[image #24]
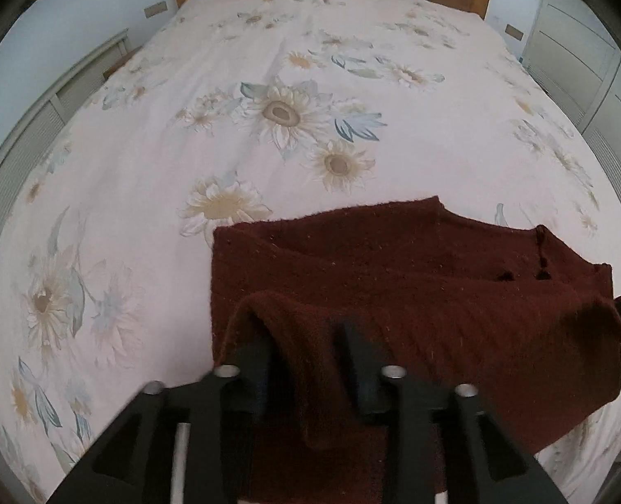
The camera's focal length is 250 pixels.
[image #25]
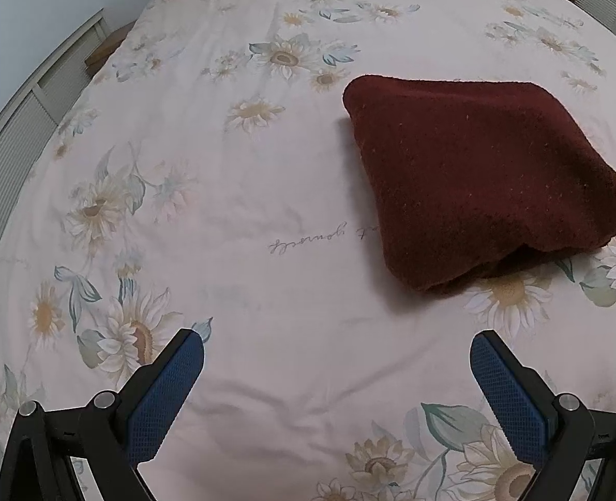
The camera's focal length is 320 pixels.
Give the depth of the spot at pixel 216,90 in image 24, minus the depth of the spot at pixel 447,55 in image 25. -8.6 cm
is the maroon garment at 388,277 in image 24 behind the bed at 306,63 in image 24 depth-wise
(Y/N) N
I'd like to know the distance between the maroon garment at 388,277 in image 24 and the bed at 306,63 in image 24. 41.0 cm
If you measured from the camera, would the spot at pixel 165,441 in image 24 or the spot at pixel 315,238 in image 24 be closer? the spot at pixel 165,441 in image 24
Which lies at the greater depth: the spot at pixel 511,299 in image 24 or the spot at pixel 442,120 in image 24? the spot at pixel 442,120 in image 24
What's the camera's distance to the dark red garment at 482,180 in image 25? 21.7 cm
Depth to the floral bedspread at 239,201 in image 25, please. 33.6 cm
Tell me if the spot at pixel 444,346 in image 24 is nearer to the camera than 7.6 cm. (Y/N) N
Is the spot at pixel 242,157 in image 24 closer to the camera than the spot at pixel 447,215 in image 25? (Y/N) N
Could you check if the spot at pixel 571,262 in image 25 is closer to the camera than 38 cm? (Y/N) Y
